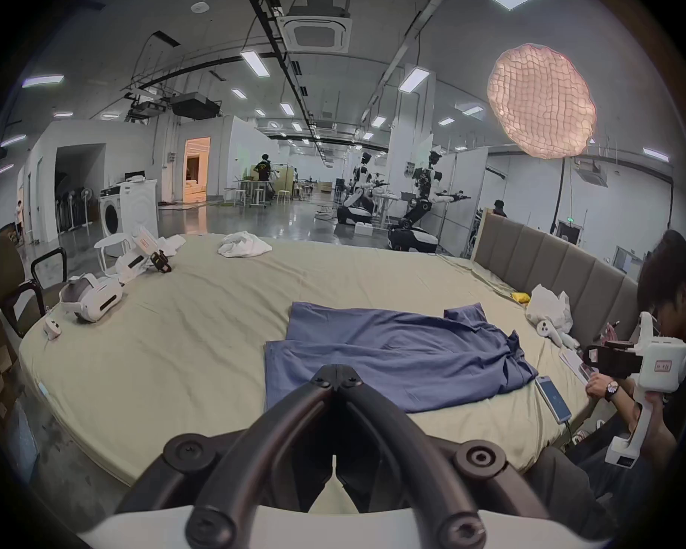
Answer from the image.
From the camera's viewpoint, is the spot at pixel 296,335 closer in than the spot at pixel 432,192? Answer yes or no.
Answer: Yes.
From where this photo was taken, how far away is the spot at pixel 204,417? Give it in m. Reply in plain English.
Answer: Estimated at 0.229 m.
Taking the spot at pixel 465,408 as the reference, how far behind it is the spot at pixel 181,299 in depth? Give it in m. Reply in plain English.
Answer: Close to 0.178 m.
